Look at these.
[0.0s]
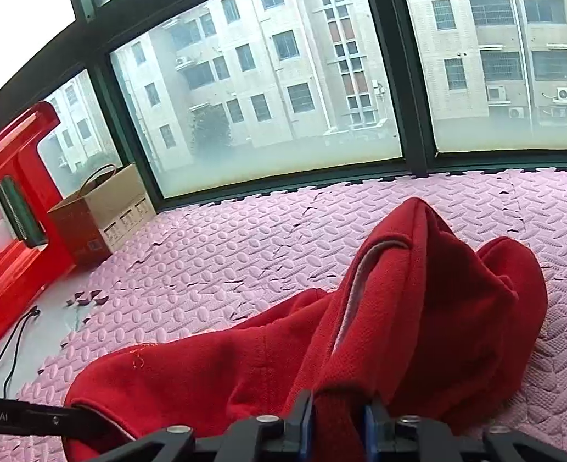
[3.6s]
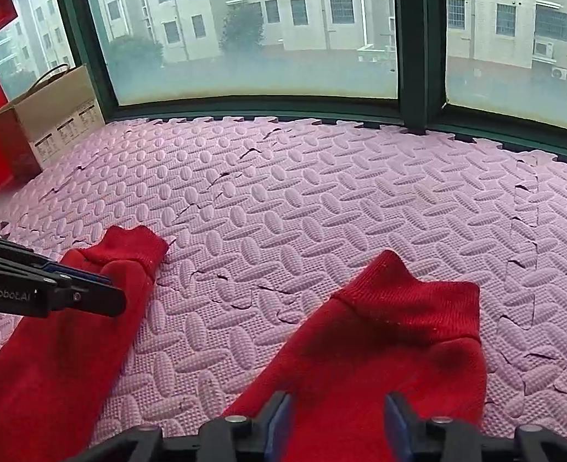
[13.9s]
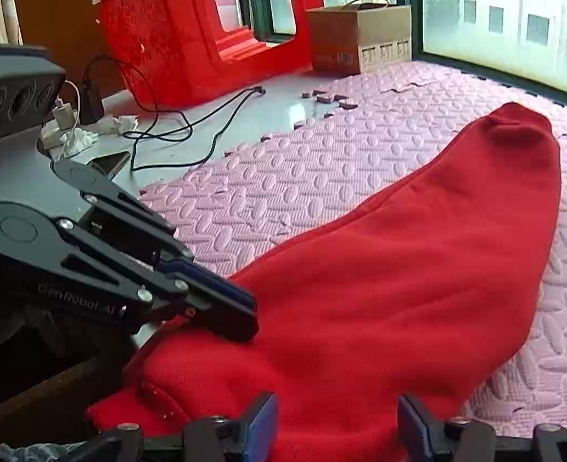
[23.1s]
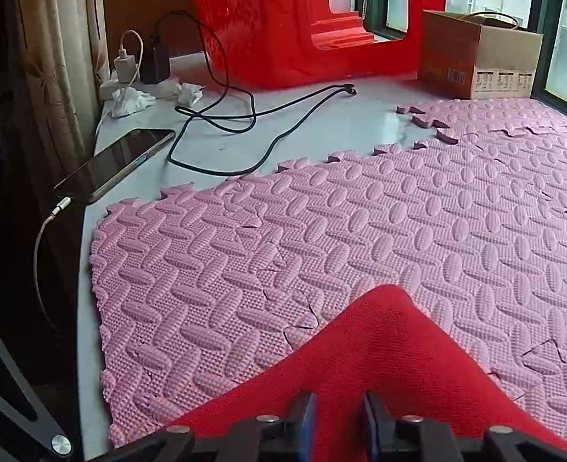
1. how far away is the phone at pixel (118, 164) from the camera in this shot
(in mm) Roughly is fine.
450 mm
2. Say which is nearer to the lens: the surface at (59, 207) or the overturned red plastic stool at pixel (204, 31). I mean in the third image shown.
the surface at (59, 207)
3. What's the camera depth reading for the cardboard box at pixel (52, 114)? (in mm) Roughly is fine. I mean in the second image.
627 mm
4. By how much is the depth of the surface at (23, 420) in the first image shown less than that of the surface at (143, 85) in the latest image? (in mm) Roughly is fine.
497 mm
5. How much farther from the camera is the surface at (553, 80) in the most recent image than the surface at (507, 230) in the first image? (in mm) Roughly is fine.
215 mm
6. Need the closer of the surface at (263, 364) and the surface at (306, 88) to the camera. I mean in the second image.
the surface at (263, 364)
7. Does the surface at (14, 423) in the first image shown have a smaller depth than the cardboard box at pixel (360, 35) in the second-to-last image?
yep
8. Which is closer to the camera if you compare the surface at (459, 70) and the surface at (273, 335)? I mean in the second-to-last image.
the surface at (273, 335)
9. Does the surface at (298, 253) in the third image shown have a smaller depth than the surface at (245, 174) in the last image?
yep
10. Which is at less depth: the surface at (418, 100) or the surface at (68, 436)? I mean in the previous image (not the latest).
the surface at (68, 436)
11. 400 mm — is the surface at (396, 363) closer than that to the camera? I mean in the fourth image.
yep
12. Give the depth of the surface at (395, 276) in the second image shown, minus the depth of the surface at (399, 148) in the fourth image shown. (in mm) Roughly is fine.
-212 mm
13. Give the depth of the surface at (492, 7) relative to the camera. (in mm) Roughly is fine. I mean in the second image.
369 mm
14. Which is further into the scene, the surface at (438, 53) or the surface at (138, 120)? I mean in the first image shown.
the surface at (138, 120)
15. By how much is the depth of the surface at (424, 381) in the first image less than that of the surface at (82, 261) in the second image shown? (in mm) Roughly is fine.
115 mm
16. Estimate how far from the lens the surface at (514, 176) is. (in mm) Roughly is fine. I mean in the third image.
332 mm
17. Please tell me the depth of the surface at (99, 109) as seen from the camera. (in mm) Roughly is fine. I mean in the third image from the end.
719 mm
